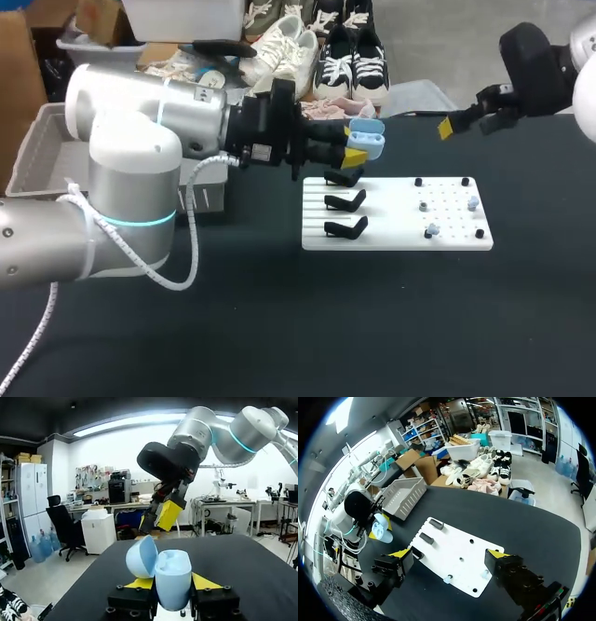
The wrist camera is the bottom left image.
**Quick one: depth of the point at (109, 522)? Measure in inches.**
91.6 in

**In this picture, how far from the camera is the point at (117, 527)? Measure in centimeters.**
286.0 cm

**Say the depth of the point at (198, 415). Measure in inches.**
12.1 in

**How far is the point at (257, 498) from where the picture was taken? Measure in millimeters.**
2254 mm

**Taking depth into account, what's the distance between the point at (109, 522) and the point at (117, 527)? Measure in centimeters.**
55.5 cm

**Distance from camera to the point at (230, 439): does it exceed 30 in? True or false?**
false

